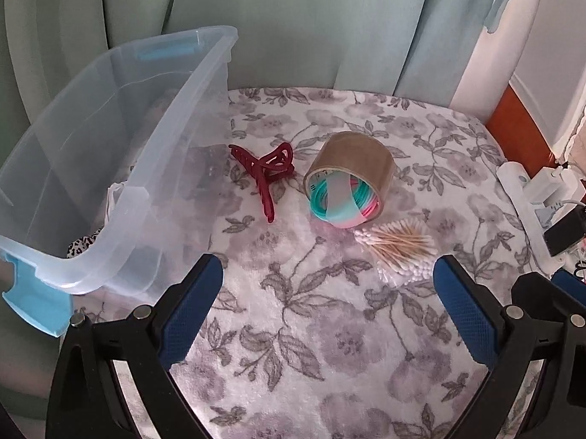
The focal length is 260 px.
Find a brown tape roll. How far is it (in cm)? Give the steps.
Position in the image: (357, 154)
Edges: (315, 157), (389, 186)
Span in the image = sqrt((389 - 315)^2 + (186 - 157)^2) = 79 px
Physical span: about 7.8 cm
Depth = focal length * physical span / span in the image = 260 * 7.8 / 79 = 25.7 cm
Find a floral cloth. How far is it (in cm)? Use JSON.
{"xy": [305, 351], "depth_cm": 19.4}
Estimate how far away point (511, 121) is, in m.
0.378
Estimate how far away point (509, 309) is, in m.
0.063
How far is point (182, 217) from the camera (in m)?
0.186
